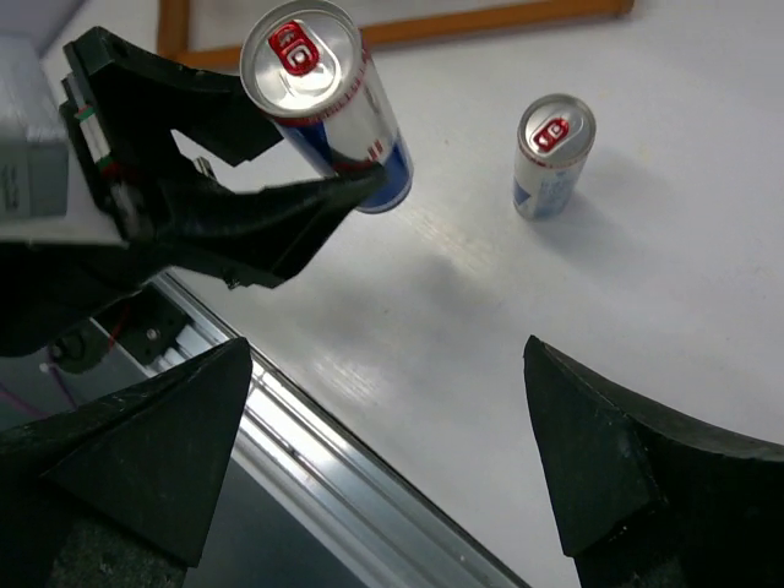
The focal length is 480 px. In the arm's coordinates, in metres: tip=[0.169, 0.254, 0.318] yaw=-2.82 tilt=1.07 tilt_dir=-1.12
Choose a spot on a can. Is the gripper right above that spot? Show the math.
Can: pixel (309, 72)
Going straight down, the gripper lands at: (472, 369)
Error right in the picture: about -0.038 m
Error up in the picture: about 0.112 m
Picture right, in the arm's axes = (cos(yaw), sin(yaw)) = (cos(-2.82), sin(-2.82)) = (-0.949, -0.316)
Picture up, in the arm's axes = (-sin(yaw), cos(yaw)) = (0.316, -0.949)
Move = error right * picture right + error up * picture up = -0.038 * (-0.949, -0.316) + 0.112 * (0.316, -0.949) = (0.071, -0.094) m
New position = tip + move = (0.169, 0.254) + (0.071, -0.094) = (0.240, 0.160) m
Distance to move = sqrt(0.071^2 + (-0.094)^2) = 0.118 m
Lined up (within 0.02 m)? 0.118 >= 0.02, so no
